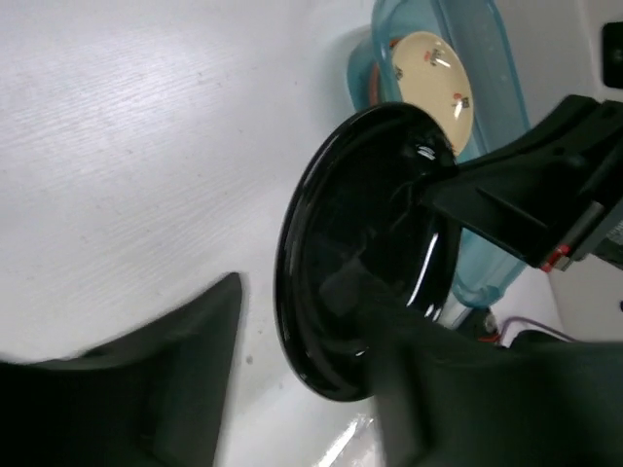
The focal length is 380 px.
the cream plate near (433, 82) depth along approach from the fingertips: 0.36 m.
TCP advance needed to reach the black plate near (355, 214): 0.06 m.
the black plate near (355, 214) left-right offset from the fingertips: 0.03 m to the right.
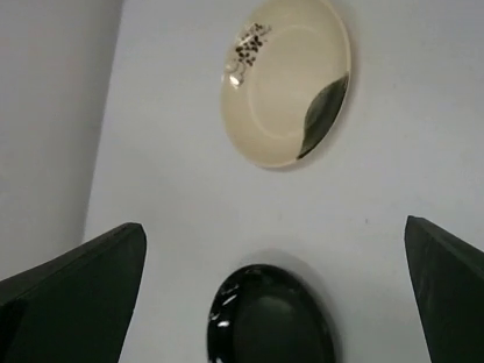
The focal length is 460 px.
the black plate near (271, 353) depth along approach from the fingertips: 0.05 m.
the black plate near (271, 353) left-right offset from the fingertips: 0.01 m to the left.
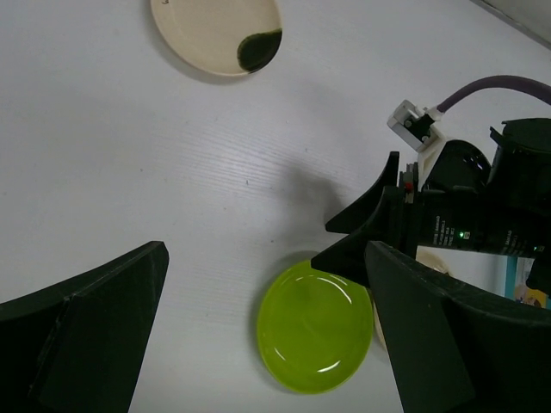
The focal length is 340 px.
the lime green plate near (314, 324) depth along approach from the fingertips: 0.06 m.
the cream plate near (228, 38) left-right offset from the fingertips: 0.05 m to the left.
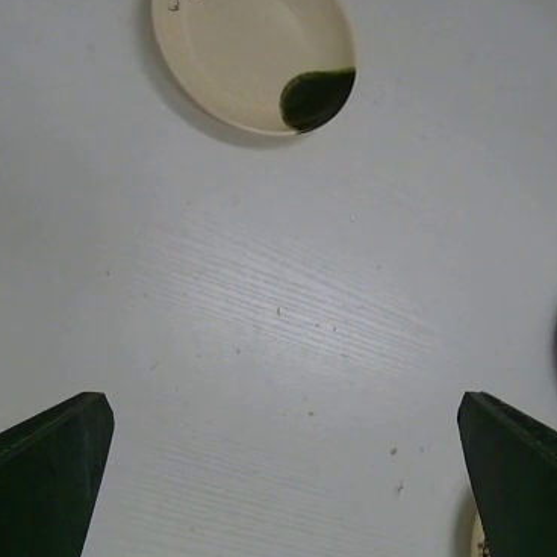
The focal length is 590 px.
the cream plate near (256, 43) depth along approach from the fingertips: 0.35 m.
the cream plate near (256, 43) left-right offset from the fingertips: 0.03 m to the left.
